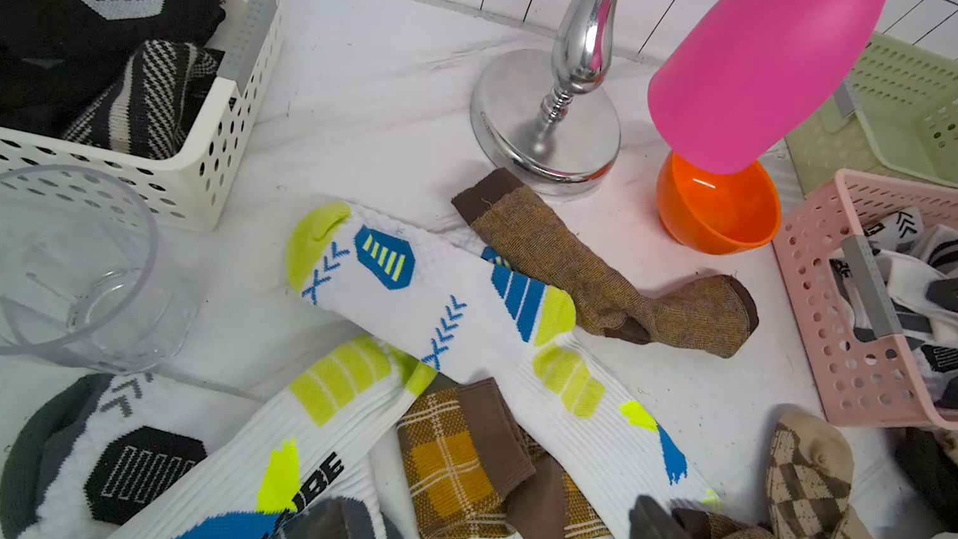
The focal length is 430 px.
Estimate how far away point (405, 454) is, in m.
0.256
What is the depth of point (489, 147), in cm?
37.0
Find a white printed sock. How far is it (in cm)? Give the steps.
Location: (470, 315)
Endpoints: (324, 207), (695, 505)
Apparent size = √((695 − 324)² + (505 − 207)²) = 476 px
Actual size ≈ 32.2 cm
Distance = focal length × actual size / apparent size = 430 × 32.2 / 476 = 29.1 cm
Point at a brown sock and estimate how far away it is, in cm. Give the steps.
Location: (705, 315)
Endpoints: (455, 207), (742, 343)
Apparent size = √((742 − 455)² + (343 − 207)²) = 318 px
Actual size ≈ 25.5 cm
Distance = focal length × actual size / apparent size = 430 × 25.5 / 318 = 34.5 cm
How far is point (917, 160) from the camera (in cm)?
58.1
